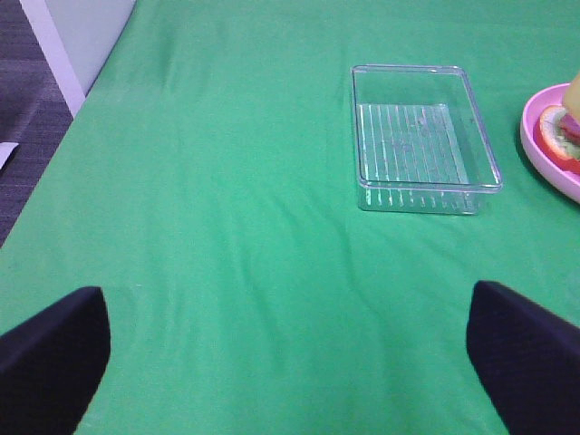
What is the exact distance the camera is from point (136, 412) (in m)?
0.335

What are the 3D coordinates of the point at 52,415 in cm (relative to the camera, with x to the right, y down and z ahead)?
(-4.9, 4.5, 9.4)

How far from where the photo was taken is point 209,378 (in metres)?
0.351

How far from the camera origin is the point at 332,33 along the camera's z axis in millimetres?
677

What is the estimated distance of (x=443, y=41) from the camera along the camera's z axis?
665 millimetres

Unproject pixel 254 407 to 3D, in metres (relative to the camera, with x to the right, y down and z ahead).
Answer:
(-0.026, 0.157, 0.338)

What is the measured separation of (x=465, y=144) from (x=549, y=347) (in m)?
0.469

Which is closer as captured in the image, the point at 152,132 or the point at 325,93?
the point at 152,132

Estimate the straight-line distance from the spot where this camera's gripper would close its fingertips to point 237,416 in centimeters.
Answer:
25.2

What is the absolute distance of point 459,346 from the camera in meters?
0.369

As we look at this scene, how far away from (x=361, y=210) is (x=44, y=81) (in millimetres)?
1808

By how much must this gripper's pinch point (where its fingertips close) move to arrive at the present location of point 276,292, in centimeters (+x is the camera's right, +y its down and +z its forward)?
(-1.0, 5.3, 27.7)

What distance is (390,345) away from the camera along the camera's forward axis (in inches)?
14.51

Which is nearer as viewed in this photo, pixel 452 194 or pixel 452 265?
pixel 452 265

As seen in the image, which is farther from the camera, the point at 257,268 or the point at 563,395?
the point at 257,268

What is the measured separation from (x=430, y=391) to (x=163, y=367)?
20.8cm

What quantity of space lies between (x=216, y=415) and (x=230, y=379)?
27mm

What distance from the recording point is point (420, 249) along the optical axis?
0.429 m

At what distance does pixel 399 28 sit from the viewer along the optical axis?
686 millimetres

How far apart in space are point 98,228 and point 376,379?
292mm

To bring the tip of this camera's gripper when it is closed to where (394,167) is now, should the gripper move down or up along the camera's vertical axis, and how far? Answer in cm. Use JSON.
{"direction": "up", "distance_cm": 6.5}

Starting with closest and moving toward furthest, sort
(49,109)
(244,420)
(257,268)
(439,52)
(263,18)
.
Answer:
(244,420) < (257,268) < (439,52) < (263,18) < (49,109)

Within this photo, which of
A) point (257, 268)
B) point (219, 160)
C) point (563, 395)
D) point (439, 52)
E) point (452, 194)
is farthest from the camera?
point (439, 52)

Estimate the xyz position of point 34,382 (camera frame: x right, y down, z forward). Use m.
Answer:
(-0.049, 0.036, 0.088)

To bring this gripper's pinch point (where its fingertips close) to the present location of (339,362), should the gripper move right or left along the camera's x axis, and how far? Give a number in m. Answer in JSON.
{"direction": "right", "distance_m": 0.041}

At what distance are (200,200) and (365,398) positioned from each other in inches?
9.62

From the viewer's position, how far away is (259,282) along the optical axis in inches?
15.92
